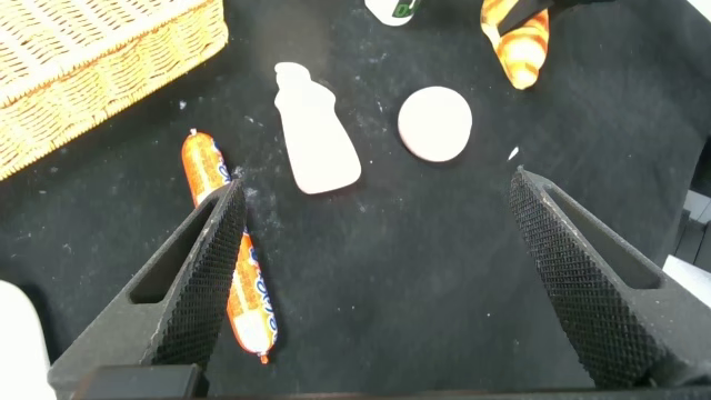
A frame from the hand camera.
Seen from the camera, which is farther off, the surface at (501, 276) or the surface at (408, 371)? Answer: surface at (501, 276)
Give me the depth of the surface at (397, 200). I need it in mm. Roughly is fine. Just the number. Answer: 319
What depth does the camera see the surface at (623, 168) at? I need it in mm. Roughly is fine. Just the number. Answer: 407
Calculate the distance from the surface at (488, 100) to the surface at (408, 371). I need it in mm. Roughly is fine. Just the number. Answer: 285
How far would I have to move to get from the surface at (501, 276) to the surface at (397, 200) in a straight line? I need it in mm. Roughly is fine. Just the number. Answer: 115
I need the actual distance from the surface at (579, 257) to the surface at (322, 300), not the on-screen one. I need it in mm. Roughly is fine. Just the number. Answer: 213
